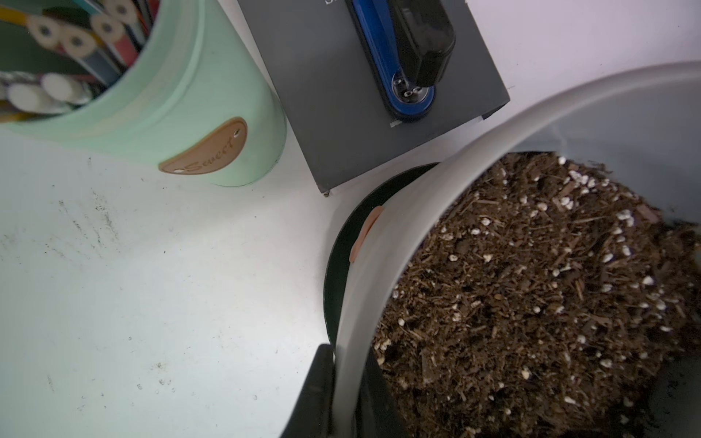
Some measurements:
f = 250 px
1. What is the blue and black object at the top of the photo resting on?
It is resting on the flat dark-grey box.
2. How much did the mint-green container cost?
The photo can't tell me what the mint-green container cost.
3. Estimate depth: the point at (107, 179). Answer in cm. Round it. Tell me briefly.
24 centimetres, roughly.
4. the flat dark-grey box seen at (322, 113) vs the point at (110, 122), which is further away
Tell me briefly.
The flat dark-grey box seen at (322, 113).
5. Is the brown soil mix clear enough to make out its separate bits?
Yes, fairly clear
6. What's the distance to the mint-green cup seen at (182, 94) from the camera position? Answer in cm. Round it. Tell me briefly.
That's 11 centimetres.
